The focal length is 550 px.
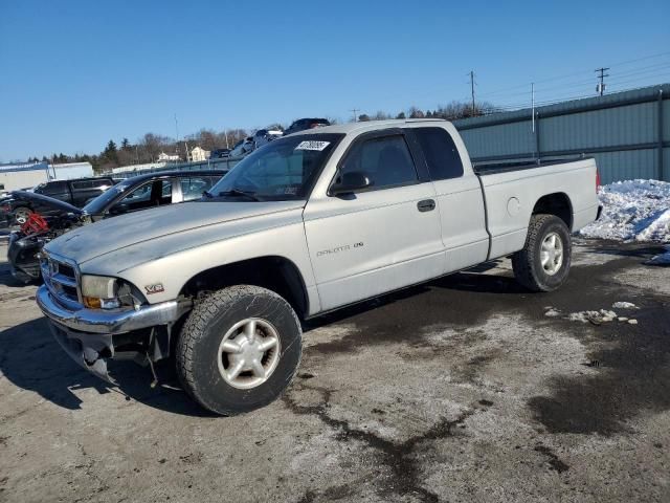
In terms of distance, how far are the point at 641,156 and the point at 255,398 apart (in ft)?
47.2

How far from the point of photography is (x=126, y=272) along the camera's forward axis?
3.28 metres

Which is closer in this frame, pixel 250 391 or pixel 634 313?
pixel 250 391

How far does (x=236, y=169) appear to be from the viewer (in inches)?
208

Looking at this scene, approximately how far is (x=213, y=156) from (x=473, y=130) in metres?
34.9

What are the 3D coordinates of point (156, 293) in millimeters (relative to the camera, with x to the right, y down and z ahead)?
(-1085, 258, 3330)

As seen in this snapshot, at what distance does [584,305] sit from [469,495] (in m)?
3.48

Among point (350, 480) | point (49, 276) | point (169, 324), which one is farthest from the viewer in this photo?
point (49, 276)

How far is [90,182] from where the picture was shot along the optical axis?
19.6 metres

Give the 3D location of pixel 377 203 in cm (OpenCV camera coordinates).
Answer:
(34, -39, 443)

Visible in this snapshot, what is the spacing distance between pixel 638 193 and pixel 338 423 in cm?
1079

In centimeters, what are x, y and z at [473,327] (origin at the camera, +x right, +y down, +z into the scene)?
(131, 71, 516)

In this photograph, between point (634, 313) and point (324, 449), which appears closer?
point (324, 449)

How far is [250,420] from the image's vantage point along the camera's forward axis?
3652 millimetres

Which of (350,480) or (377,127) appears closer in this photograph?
(350,480)

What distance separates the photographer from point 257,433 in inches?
137

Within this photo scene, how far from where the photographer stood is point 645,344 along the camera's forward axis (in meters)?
4.41

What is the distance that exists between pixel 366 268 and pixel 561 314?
2228 mm

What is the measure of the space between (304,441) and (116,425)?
1.39 metres

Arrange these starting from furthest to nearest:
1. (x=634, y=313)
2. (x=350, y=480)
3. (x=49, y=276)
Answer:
(x=634, y=313) → (x=49, y=276) → (x=350, y=480)

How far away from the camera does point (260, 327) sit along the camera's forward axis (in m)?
3.76

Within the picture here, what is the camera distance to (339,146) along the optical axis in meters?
4.46

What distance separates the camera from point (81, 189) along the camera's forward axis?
1958cm
